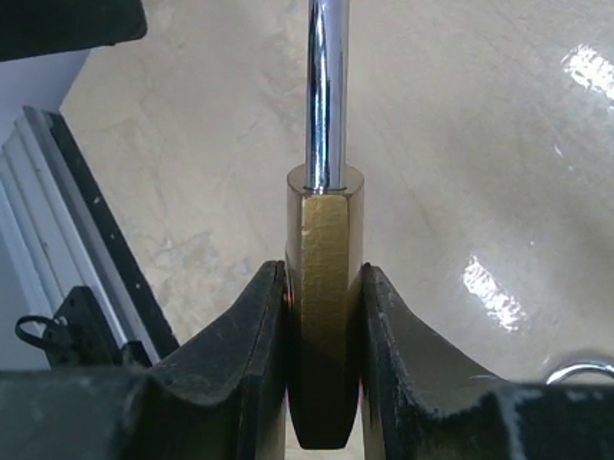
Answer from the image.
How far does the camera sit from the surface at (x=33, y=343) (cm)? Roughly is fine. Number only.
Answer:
41
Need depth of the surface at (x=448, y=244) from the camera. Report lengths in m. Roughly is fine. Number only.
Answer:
0.27
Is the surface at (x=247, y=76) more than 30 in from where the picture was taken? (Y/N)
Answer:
N
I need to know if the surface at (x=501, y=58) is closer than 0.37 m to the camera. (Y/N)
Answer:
Y
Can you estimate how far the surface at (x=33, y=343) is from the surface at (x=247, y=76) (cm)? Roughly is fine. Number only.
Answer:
24
